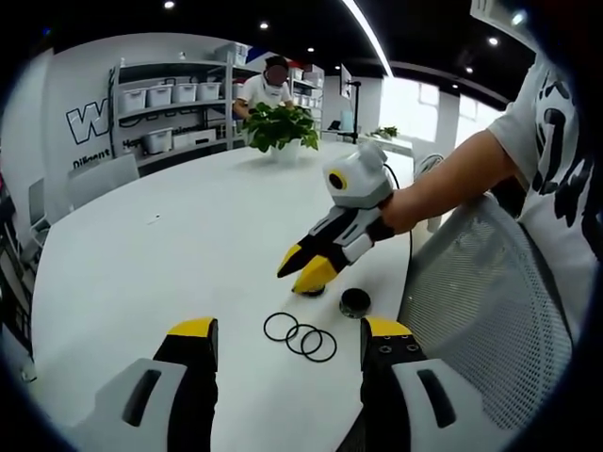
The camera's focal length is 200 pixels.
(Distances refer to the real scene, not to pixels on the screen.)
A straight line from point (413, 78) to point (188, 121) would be 209 inches long.
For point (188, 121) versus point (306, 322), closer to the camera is point (306, 322).
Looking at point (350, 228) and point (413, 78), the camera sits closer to point (350, 228).
